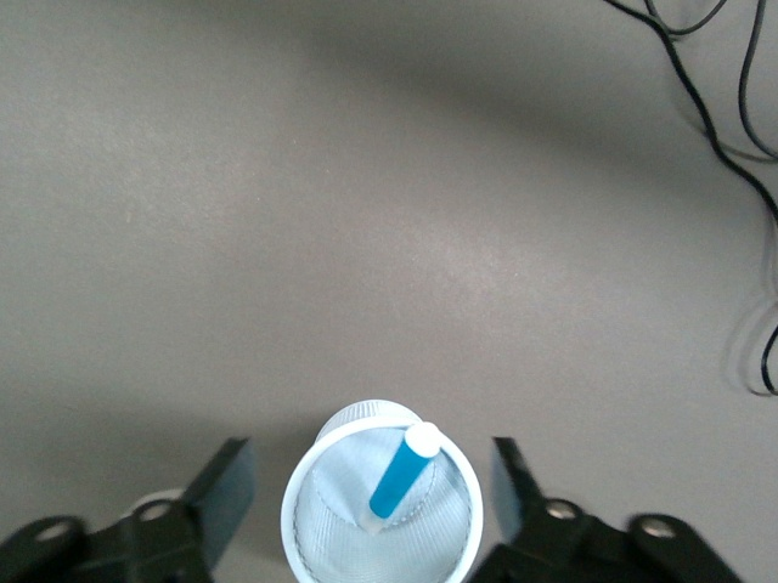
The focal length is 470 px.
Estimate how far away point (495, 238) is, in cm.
33.0
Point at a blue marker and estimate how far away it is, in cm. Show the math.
Pixel: (419, 446)
Edge pixels: (385, 470), (412, 484)
Apparent size = sqrt((412 - 385)**2 + (484 - 470)**2) = 30 px
Actual size ~ 1.4 cm
Distance = focal length * actual size / apparent size = 470 * 1.4 / 30 = 21.9 cm
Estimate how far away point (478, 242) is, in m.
0.328
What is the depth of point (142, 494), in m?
0.290
